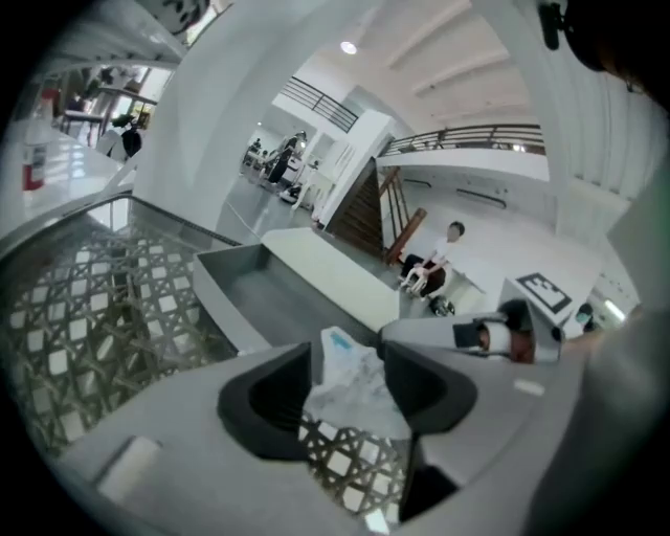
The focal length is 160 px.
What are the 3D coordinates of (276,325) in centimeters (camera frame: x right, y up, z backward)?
(-8.9, -8.3, -20.4)

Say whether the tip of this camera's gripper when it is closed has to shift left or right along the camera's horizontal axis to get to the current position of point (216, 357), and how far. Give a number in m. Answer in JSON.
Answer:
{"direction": "left", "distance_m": 0.146}

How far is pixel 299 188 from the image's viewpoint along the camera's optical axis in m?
3.09

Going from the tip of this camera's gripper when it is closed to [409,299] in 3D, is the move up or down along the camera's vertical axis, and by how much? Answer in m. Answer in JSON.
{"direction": "down", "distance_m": 0.445}

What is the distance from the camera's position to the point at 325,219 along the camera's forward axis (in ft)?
8.18

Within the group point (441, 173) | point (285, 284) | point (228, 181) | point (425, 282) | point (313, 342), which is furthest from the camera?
point (441, 173)

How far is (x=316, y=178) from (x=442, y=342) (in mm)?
2883

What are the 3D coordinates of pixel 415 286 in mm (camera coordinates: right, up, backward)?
(1141, -319, -2277)

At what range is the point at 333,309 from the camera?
0.26 m

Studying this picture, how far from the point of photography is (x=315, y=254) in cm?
28.6

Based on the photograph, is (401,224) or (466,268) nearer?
(466,268)

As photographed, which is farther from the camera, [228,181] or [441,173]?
[441,173]

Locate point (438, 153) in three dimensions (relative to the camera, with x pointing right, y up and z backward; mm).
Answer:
(2174, 2514, -2744)

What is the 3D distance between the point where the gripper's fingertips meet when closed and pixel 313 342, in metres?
0.13

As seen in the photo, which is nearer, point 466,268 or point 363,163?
point 363,163

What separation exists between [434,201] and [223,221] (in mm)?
4441

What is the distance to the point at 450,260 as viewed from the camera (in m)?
2.04

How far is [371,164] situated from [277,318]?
2.67 m

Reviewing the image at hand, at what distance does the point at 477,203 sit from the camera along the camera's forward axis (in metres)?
2.68

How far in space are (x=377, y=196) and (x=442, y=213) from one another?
173.9 cm

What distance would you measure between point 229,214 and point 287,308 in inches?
57.79

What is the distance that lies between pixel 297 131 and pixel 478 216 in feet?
18.60

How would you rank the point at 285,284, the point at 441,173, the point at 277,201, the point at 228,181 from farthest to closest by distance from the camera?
the point at 441,173 > the point at 277,201 > the point at 228,181 > the point at 285,284

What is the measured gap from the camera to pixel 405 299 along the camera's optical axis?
2.04 m

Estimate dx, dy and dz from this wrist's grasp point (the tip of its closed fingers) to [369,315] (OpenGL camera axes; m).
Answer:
(0.034, -0.022, -0.117)

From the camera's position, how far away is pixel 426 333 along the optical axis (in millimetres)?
108

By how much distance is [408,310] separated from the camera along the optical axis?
1.79 m
